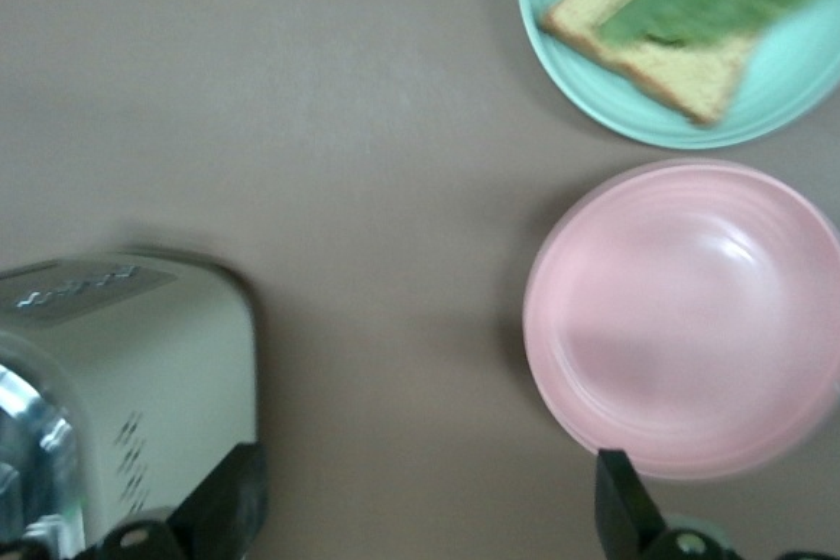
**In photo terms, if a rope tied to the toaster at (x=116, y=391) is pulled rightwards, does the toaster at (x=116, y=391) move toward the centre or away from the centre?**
Toward the centre

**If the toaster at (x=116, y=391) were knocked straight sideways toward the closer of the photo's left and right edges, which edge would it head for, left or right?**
Left

